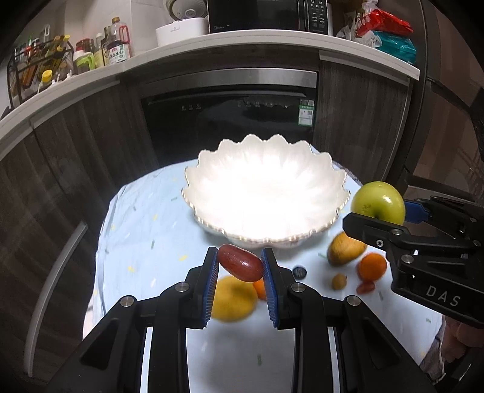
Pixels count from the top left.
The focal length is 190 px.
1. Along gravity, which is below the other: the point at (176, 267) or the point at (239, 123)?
point at (176, 267)
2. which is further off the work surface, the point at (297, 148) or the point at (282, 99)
point at (282, 99)
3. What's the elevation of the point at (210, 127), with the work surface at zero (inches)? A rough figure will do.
1
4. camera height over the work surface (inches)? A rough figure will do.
10
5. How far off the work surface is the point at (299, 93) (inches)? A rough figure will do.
6
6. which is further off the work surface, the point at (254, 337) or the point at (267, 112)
point at (267, 112)
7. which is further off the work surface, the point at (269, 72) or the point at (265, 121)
point at (269, 72)
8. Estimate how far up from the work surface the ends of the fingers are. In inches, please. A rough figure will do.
5
